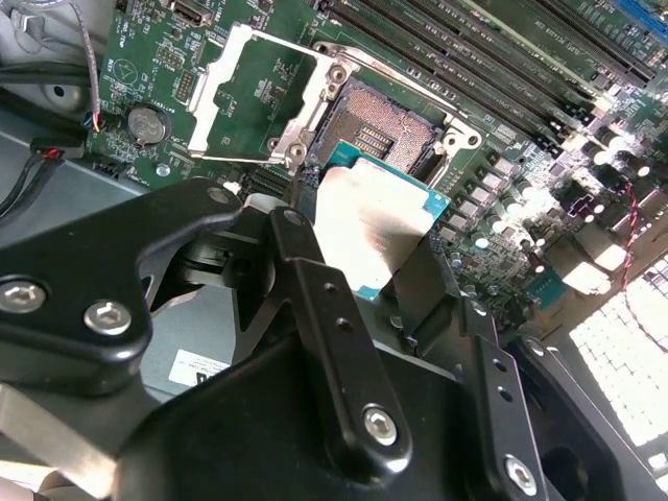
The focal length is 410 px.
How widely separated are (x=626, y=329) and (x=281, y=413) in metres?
0.24

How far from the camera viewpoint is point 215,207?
0.327 ft

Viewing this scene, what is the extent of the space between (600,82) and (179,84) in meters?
0.22

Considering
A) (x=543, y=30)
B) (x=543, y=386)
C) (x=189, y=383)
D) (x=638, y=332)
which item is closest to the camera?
(x=543, y=386)

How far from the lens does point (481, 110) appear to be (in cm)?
21.7

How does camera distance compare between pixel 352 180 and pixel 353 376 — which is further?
pixel 352 180

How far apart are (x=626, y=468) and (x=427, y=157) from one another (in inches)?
6.87

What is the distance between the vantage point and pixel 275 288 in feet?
0.31

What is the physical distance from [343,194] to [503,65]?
0.12m

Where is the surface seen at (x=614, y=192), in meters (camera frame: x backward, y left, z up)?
(-0.238, -0.164, 0.032)

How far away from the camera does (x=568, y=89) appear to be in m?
0.20

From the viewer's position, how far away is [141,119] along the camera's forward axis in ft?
0.72

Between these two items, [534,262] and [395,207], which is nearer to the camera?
[395,207]

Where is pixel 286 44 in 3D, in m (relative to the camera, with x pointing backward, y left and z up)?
(-0.195, 0.022, 0.097)

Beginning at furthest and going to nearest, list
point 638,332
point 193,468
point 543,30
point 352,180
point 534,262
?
point 534,262 → point 638,332 → point 543,30 → point 352,180 → point 193,468

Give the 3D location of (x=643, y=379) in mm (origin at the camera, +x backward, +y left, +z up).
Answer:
(-208, -158, -67)

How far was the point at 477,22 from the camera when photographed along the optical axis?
0.19m

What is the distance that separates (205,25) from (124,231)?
16.1cm

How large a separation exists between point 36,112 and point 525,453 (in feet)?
0.96

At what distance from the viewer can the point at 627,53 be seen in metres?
0.20

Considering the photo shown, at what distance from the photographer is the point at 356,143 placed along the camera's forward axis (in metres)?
0.23

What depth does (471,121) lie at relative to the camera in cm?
22.1

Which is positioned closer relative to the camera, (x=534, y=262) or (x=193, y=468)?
(x=193, y=468)
